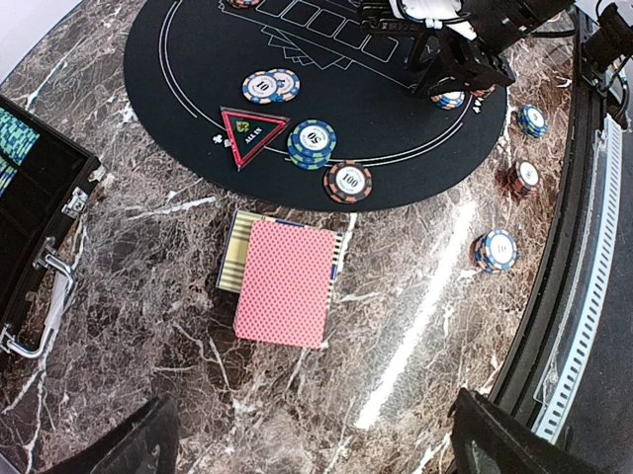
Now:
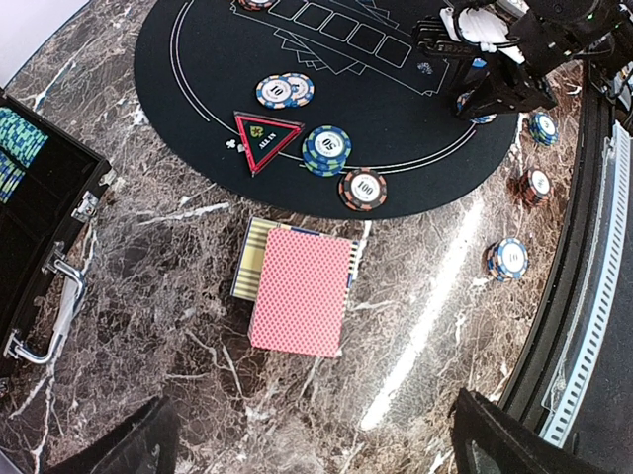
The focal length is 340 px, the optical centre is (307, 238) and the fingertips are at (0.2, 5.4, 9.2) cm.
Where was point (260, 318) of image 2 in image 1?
[245, 309]
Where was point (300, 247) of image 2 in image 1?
[283, 238]
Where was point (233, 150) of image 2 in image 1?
[220, 145]
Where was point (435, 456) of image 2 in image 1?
[425, 450]
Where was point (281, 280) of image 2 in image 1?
[265, 272]
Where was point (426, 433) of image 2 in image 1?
[416, 426]
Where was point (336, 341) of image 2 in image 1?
[321, 332]
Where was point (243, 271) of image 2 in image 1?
[228, 263]
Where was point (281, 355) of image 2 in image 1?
[267, 347]
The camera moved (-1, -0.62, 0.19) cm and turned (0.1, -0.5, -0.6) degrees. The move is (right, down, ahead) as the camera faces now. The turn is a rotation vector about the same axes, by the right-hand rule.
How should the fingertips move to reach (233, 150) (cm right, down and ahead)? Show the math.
Match in image 1: (220, 145)
Lens distortion: small
With the camera's turn undone = (220, 145) rotated by (-0.1, 0.5, 0.6) degrees = (224, 145)
Shift in x = 224 − 233 = -9 px, too small to triangulate
Estimated depth ≈ 30.0 cm
Right of the camera ≈ -6.8 cm
Down from the camera ≈ -8.1 cm
Offset = (right, down, depth) − fingertips = (-6.8, -8.1, 30.0) − (0.2, 5.4, 9.2) = (-7.0, -13.5, 20.8) cm
Would the fingertips close on that exact spot? no
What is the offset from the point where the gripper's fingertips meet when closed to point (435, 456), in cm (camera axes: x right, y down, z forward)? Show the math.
Match in image 1: (425, 450)
Lens distortion: too large to triangulate
Estimated depth ≈ 25.5 cm
Right of the camera ≈ 11.9 cm
Down from the camera ≈ 20.3 cm
Offset = (right, down, depth) − fingertips = (11.9, 20.3, 25.5) − (0.2, 5.4, 9.2) = (11.7, 14.9, 16.3) cm
Would the fingertips close on that exact spot? no
